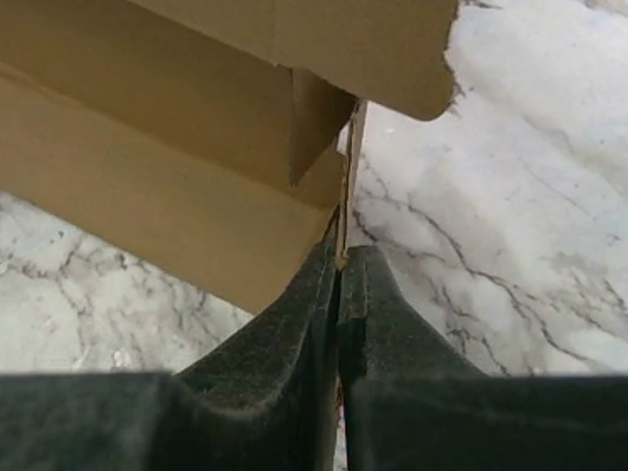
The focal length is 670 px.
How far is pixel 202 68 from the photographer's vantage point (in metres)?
0.236

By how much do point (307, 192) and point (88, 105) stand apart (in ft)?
0.340

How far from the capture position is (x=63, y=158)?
28.6 centimetres

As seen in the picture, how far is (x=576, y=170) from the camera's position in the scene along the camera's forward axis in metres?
0.253

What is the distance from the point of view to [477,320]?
0.241 m

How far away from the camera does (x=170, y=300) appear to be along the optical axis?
0.867 feet

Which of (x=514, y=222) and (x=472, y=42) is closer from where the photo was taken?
(x=514, y=222)

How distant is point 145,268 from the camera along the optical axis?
0.271 m

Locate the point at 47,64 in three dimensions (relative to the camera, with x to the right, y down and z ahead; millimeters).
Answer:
(-109, -71, 278)

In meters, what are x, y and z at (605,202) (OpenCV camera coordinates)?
(0.112, -0.012, 0.247)

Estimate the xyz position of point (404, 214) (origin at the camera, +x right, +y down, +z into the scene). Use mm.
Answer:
(36, -8, 259)

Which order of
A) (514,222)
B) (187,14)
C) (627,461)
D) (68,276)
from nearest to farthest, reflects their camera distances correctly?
(627,461)
(187,14)
(514,222)
(68,276)

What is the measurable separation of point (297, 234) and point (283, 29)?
0.408 feet

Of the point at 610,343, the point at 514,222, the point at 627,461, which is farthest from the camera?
the point at 514,222

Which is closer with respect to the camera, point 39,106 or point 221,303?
point 221,303

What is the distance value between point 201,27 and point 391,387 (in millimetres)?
133

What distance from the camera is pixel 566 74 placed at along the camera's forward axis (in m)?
0.268

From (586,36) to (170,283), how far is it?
20.3 cm

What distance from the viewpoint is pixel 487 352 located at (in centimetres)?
23.7

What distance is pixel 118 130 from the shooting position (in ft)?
0.917

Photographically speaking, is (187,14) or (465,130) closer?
(187,14)

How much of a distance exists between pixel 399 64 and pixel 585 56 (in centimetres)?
18.1

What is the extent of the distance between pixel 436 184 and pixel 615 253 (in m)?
0.072
